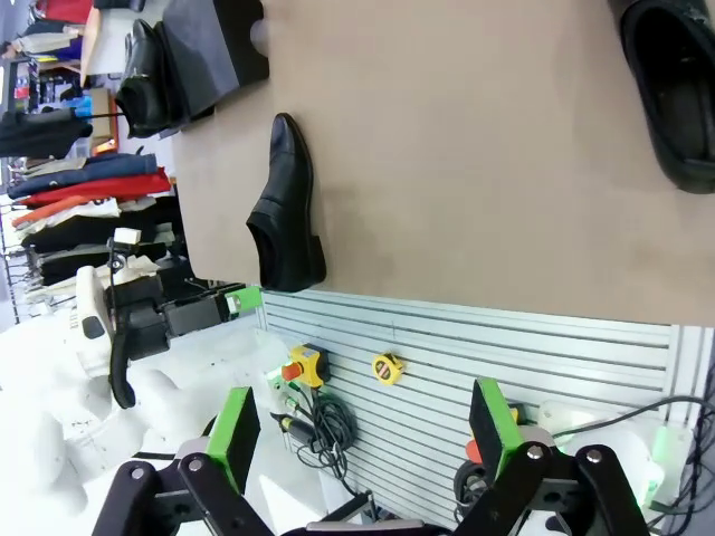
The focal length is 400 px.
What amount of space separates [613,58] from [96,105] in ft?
21.46

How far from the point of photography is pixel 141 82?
659 mm

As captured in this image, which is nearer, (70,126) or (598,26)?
(598,26)

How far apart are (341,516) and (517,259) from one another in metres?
0.58

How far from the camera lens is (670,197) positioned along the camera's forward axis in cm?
26.9

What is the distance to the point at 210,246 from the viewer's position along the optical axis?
931 millimetres

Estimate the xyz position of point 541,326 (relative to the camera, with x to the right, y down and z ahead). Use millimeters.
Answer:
(257, 73, 530)

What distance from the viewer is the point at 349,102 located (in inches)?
20.16

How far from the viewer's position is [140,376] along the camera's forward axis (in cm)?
84.9

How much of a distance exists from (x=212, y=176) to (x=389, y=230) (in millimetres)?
521

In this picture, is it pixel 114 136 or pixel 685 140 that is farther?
pixel 114 136

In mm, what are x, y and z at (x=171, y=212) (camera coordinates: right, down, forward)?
(-925, -307, 1844)

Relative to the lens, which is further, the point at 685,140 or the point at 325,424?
the point at 325,424

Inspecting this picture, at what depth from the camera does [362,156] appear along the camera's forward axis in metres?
0.52

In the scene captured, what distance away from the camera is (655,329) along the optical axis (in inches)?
16.02

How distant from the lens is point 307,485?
49.03 inches

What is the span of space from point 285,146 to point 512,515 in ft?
1.88

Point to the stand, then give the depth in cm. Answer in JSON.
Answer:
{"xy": [213, 45], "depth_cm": 58.0}
